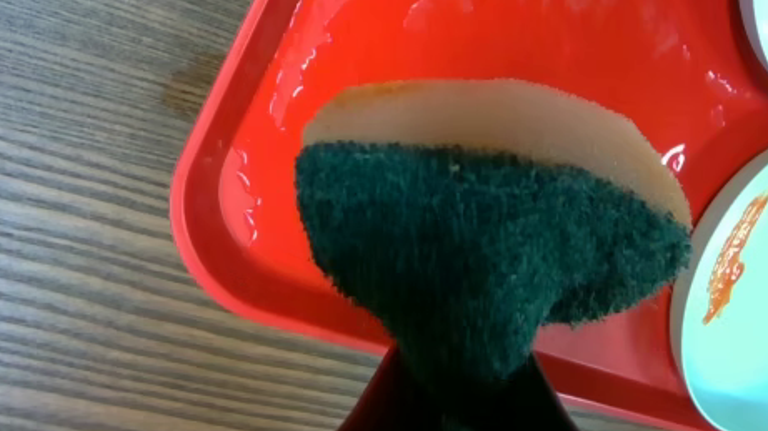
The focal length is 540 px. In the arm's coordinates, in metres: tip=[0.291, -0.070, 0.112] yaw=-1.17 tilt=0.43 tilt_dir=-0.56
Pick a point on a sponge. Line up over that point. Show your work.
Sponge: at (488, 230)
Spot straight below the gripper: (348, 169)
Offset right in the picture ≈ -0.004 m
Offset up in the picture ≈ 0.029 m (as if seen from straight overhead; perspective puts the point's pixel below the landing spot)
Picture right, in the arm's axes = (cos(yaw), sin(yaw)) = (cos(-1.17), sin(-1.17)) = (0.390, -0.921)
Picture up, in the arm's axes = (-sin(yaw), cos(yaw)) = (0.921, 0.390)
Move = offset right * picture right + offset up * picture up = -0.004 * (0.390, -0.921) + 0.029 * (0.921, 0.390) = (0.025, 0.015) m
Goal = tip + move = (0.291, -0.070) + (0.025, 0.015) = (0.316, -0.055) m
Length of the move = sqrt(0.025^2 + 0.015^2) = 0.029 m
Lined up before the move (within 0.02 m)? 0.029 >= 0.02, so no
